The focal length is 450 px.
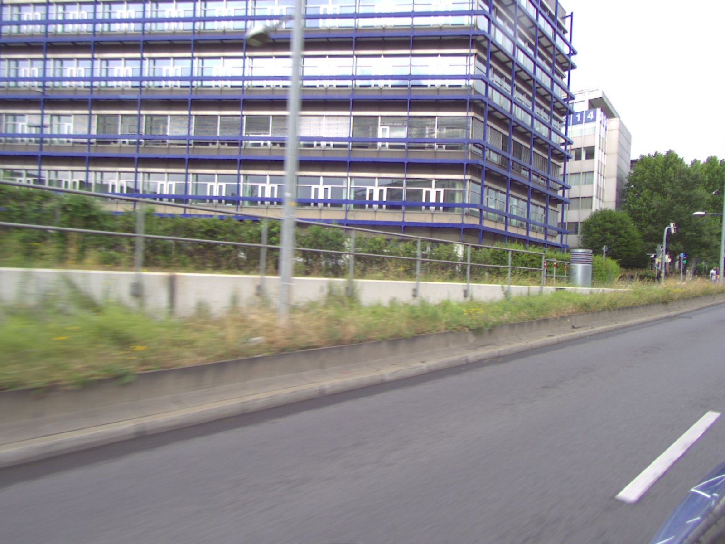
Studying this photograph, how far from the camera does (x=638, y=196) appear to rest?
206 ft

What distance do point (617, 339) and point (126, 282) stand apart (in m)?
9.80

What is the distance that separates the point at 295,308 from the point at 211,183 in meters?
24.7

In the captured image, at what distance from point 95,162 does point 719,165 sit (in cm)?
7375

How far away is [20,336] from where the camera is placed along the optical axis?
14.2 ft

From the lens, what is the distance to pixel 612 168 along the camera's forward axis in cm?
6496

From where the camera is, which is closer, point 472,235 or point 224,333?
point 224,333

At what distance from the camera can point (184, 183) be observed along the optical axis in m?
29.1

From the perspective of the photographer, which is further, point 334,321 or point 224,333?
point 334,321

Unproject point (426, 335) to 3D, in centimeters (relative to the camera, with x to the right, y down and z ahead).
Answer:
(105, 100, 749)

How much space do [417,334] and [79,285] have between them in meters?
4.94

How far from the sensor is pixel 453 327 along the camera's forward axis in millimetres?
8076

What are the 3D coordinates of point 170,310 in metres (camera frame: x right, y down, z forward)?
(-2.84, 0.55, 6.52)

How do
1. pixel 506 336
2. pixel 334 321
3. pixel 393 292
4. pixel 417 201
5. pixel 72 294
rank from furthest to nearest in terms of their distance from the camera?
pixel 417 201
pixel 393 292
pixel 506 336
pixel 334 321
pixel 72 294

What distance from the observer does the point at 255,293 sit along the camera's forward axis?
297 inches

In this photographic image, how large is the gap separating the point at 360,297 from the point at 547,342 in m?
3.91

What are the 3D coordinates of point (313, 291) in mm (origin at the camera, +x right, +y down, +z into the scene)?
(-927, 352, 8397)

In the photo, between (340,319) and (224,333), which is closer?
(224,333)

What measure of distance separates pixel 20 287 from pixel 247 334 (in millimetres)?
2809

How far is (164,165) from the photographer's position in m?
30.1

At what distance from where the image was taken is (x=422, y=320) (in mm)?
7790

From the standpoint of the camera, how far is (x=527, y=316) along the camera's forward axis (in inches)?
396

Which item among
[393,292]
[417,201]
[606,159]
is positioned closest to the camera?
[393,292]
